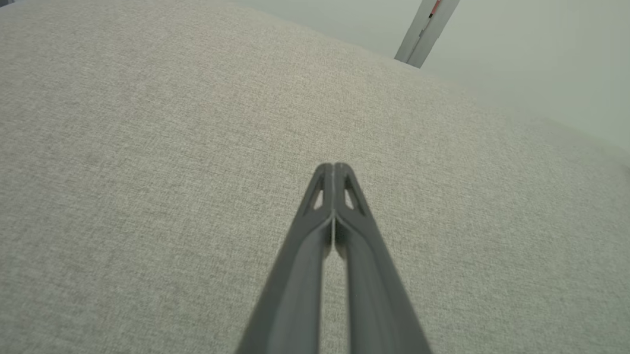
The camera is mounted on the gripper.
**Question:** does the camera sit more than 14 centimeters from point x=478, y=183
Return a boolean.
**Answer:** True

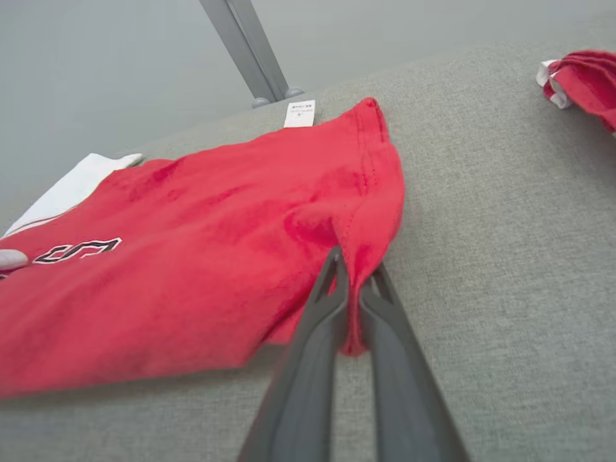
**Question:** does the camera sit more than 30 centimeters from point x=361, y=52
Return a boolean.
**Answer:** True

